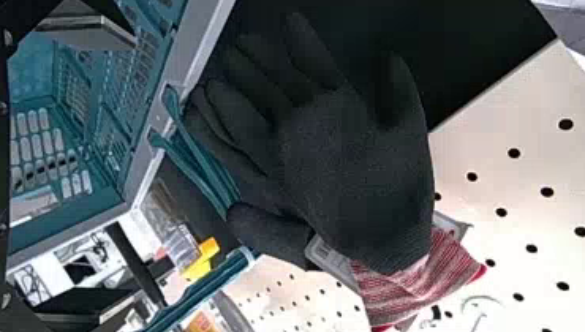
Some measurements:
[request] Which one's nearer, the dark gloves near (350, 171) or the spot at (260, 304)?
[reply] The dark gloves near (350, 171) is nearer.
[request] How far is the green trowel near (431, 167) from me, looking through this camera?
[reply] This image doesn't seem to have a green trowel in it.
